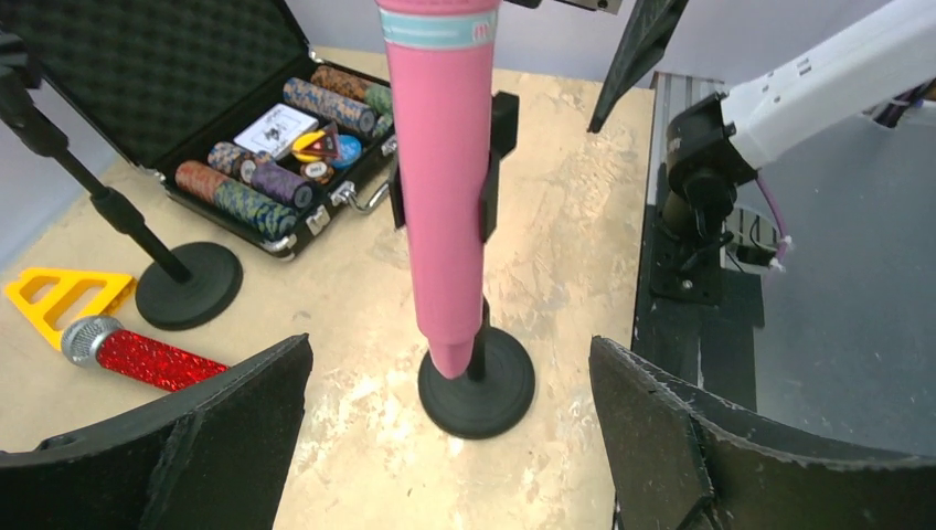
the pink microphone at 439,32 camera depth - 135 millimeters
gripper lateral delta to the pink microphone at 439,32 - left: 2 millimeters
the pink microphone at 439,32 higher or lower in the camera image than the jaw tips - higher
